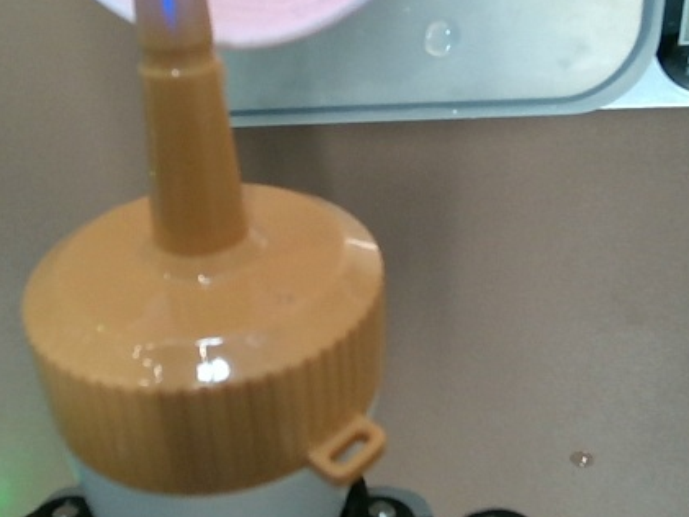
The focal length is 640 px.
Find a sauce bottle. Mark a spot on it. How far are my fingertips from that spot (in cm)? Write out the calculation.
Where the fingertips would meet: pixel (256, 459), depth: about 16.4 cm
Sauce bottle: pixel (205, 488), depth: about 7.0 cm
Forward = object depth - fingertip depth = 7.0 - 16.4 = -9.4 cm
Right of the fingertips: about 0.0 cm
Down from the fingertips: about -3.1 cm
Straight-line distance = sqrt(forward^2 + right^2 + down^2) = sqrt((-9.4)^2 + 0.0^2 + (-3.1)^2) = 9.9 cm
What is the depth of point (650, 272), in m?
0.226
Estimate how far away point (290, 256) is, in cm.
7.7
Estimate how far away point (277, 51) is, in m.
0.188
